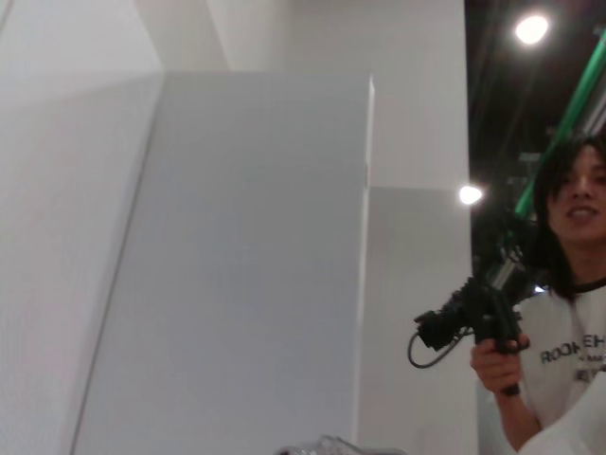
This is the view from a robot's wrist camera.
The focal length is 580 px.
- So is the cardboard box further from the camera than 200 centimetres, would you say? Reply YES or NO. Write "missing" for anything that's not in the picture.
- missing
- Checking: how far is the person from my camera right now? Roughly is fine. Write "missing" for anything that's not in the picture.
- around 110 centimetres
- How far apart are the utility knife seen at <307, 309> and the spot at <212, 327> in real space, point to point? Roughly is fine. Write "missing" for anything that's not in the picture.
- missing
